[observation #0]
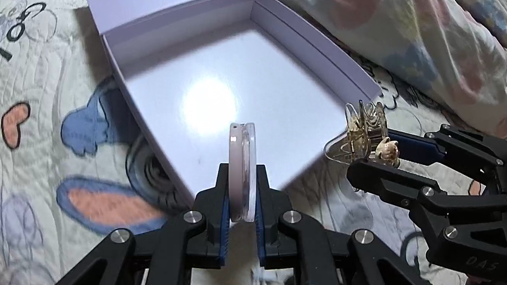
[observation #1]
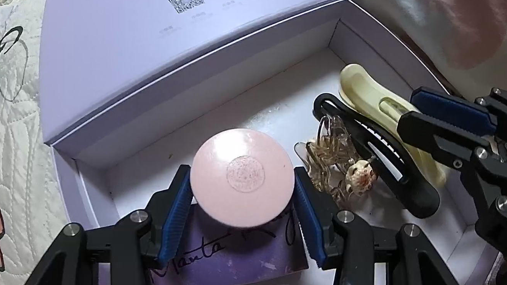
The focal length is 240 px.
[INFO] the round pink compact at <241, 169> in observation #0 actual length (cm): 4.4
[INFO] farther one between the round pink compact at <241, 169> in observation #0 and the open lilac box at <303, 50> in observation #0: open lilac box
